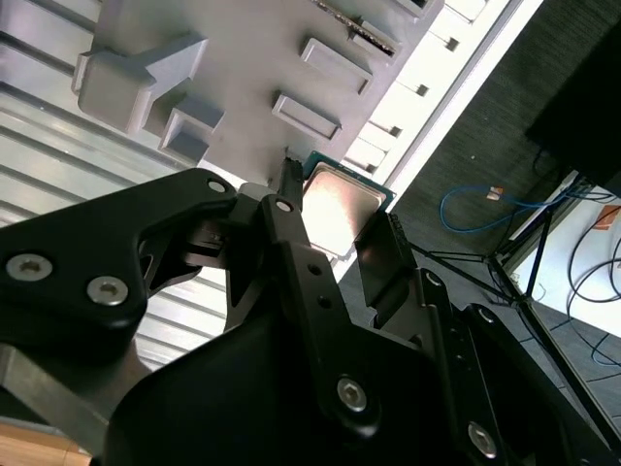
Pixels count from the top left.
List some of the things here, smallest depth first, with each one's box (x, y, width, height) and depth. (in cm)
black monitor: [527, 22, 94, 174], 102.8 cm
blue cable: [440, 185, 127, 48], 118.7 cm

